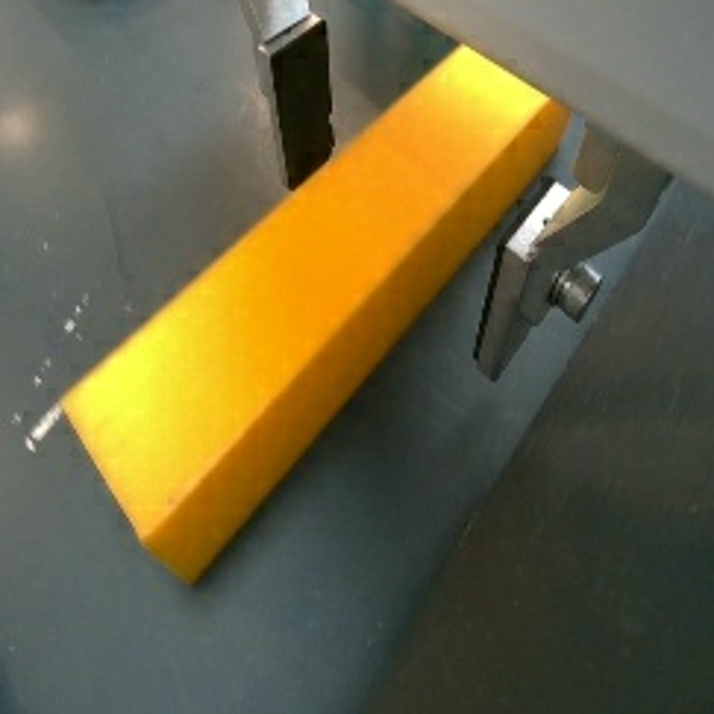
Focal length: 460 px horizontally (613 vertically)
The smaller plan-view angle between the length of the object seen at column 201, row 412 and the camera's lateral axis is 44 deg.
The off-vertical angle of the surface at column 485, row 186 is 8 deg.
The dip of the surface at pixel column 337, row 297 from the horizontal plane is 0 deg.
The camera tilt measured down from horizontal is 61 deg.
